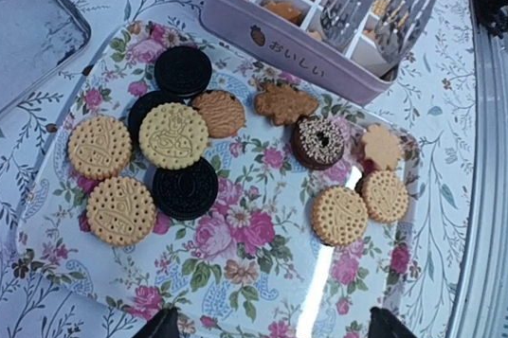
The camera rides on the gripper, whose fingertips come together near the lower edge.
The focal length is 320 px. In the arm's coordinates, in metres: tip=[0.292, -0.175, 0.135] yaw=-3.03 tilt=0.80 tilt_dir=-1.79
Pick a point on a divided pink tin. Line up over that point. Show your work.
Divided pink tin: pixel (230, 14)
Spot straight below the gripper: (216, 289)
Offset right in the picture ≈ -0.005 m, ignoring height (the point only appears right of the landing spot because of the viewpoint)
Offset up in the picture ≈ 0.211 m
Picture right, in the arm's axes = (cos(yaw), sin(yaw)) = (cos(-3.03), sin(-3.03)) = (-0.994, -0.111)
Picture up, in the arm's axes = (-sin(yaw), cos(yaw)) = (0.111, -0.994)
Move = offset right · picture right + offset up · picture up = -0.005 · (-0.994, -0.111) + 0.211 · (0.111, -0.994) = (0.028, -0.209) m
Target = tip + move = (0.292, -0.175) + (0.028, -0.209) = (0.320, -0.384) m
Length of the move = √(0.028² + (-0.209)²) = 0.211 m
Lined up before moving (within 0.02 m)? 0.211 ≥ 0.02, so no
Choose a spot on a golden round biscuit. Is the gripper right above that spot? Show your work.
Golden round biscuit: pixel (173, 133)
Spot straight below the gripper: (216, 289)
Offset right in the picture ≈ -0.037 m
Offset up in the picture ≈ 0.105 m
Picture right, in the arm's axes = (cos(yaw), sin(yaw)) = (cos(-3.03), sin(-3.03)) = (-0.994, -0.111)
Picture up, in the arm's axes = (-sin(yaw), cos(yaw)) = (0.111, -0.994)
Move = offset right · picture right + offset up · picture up = -0.037 · (-0.994, -0.111) + 0.105 · (0.111, -0.994) = (0.048, -0.100) m
Target = tip + move = (0.292, -0.175) + (0.048, -0.100) = (0.340, -0.275) m
Length of the move = √(0.048² + (-0.100)²) = 0.111 m
Lined up (within 0.02 m)? 0.111 ≥ 0.02, so no
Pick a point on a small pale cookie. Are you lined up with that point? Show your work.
Small pale cookie: pixel (99, 145)
Spot straight below the gripper: (216, 289)
Offset right in the picture ≈ -0.088 m
Offset up in the picture ≈ 0.094 m
Picture right, in the arm's axes = (cos(yaw), sin(yaw)) = (cos(-3.03), sin(-3.03)) = (-0.994, -0.111)
Picture up, in the arm's axes = (-sin(yaw), cos(yaw)) = (0.111, -0.994)
Move = offset right · picture right + offset up · picture up = -0.088 · (-0.994, -0.111) + 0.094 · (0.111, -0.994) = (0.098, -0.084) m
Target = tip + move = (0.292, -0.175) + (0.098, -0.084) = (0.390, -0.259) m
Length of the move = √(0.098² + (-0.084)²) = 0.129 m
Lined up (within 0.02 m)? 0.129 ≥ 0.02, so no
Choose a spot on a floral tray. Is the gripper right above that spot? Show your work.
Floral tray: pixel (282, 292)
Spot straight below the gripper: (216, 289)
Offset right in the picture ≈ 0.049 m
Offset up in the picture ≈ -0.002 m
Picture right, in the arm's axes = (cos(yaw), sin(yaw)) = (cos(-3.03), sin(-3.03)) = (-0.994, -0.111)
Picture up, in the arm's axes = (-sin(yaw), cos(yaw)) = (0.111, -0.994)
Move = offset right · picture right + offset up · picture up = 0.049 · (-0.994, -0.111) + (-0.002) · (0.111, -0.994) = (-0.049, -0.003) m
Target = tip + move = (0.292, -0.175) + (-0.049, -0.003) = (0.243, -0.178) m
Length of the move = √((-0.049)² + (-0.003)²) = 0.049 m
Lined up (within 0.02 m)? 0.049 ≥ 0.02, so no
